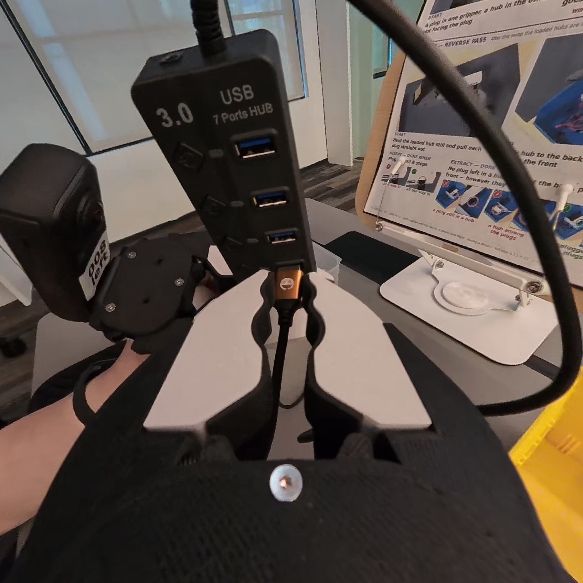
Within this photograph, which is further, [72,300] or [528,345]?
[528,345]

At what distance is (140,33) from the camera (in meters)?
2.124

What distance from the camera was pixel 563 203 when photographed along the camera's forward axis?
24.4cm

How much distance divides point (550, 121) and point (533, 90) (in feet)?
0.109

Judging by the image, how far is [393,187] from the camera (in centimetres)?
38.3

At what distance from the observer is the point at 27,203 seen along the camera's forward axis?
10.5cm

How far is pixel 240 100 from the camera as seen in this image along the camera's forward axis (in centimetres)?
8.5

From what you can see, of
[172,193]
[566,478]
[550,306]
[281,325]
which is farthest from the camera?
[172,193]

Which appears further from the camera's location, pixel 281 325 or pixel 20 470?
pixel 20 470

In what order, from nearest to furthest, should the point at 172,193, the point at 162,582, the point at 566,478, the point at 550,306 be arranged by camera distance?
the point at 162,582 → the point at 566,478 → the point at 550,306 → the point at 172,193

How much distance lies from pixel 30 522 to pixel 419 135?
63.7cm

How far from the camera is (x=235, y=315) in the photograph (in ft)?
0.323

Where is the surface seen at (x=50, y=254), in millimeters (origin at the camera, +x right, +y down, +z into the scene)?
(-106, -17, 122)

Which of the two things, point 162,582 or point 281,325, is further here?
point 281,325

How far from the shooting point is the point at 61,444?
267 mm

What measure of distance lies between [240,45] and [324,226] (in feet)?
2.137

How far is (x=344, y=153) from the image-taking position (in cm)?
330.3

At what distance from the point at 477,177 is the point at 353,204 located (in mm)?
2287

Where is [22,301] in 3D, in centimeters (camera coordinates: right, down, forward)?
(-196.0, 6.9, 202.2)

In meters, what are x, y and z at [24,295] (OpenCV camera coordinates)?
(-1.967, 0.024, 2.042)

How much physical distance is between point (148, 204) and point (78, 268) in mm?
2859

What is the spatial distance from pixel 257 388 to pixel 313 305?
1.60 inches

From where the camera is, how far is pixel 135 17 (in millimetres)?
2074
